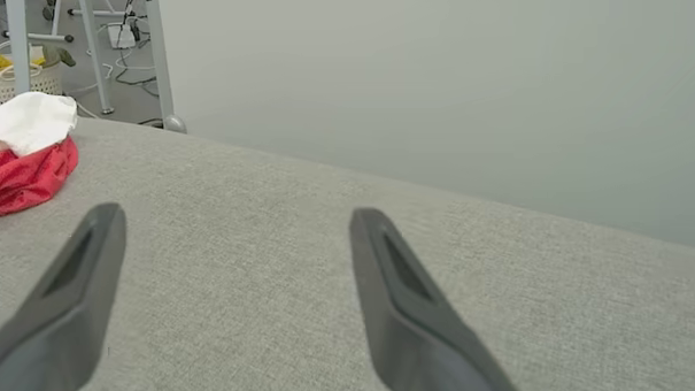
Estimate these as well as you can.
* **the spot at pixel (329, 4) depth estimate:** 25.3 in
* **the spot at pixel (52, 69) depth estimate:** 56.6 in
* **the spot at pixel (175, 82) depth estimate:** 32.1 in
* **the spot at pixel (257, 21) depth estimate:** 27.3 in
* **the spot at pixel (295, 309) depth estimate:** 11.8 in
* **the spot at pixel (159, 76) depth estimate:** 32.4 in
